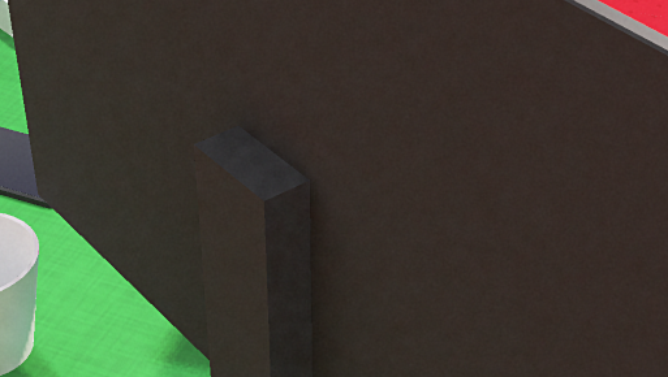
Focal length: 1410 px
Question: Could you estimate how far point (369, 155) is from the camera?
1: 292 millimeters 2: 582 millimeters
Answer: 2: 582 millimeters

Question: depth of point (585, 304)
1: 746 millimeters 2: 503 millimeters
Answer: 2: 503 millimeters

Question: Report the depth value at point (201, 115).
1: 692 millimeters 2: 316 millimeters
Answer: 1: 692 millimeters

Question: Which is further off, point (164, 12) or point (611, 198)?
1: point (164, 12) 2: point (611, 198)
Answer: 1: point (164, 12)

Question: 1000 millimeters — is point (389, 161) closer than that to the camera?
1: Yes 2: No
Answer: 1: Yes

Question: Depth to point (276, 243), please.
1: 316 millimeters 2: 633 millimeters
Answer: 2: 633 millimeters

